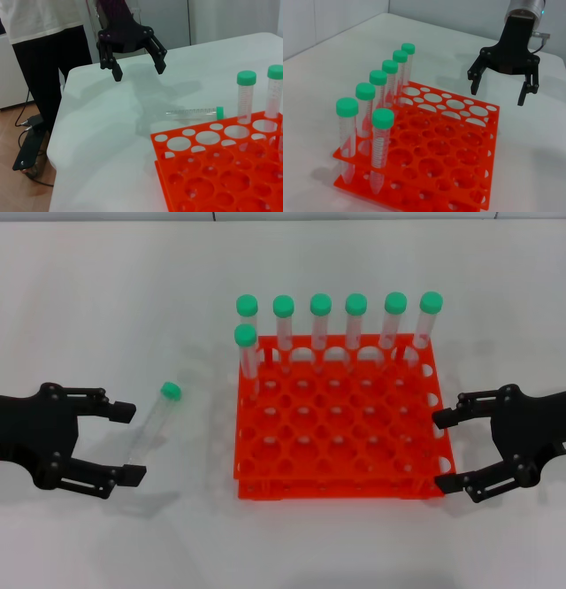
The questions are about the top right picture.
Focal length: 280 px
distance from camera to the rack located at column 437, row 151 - 34 cm
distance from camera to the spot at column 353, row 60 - 60 cm
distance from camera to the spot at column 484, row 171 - 32 cm
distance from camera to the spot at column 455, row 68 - 66 cm
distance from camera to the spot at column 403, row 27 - 84 cm
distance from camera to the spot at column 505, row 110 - 54 cm
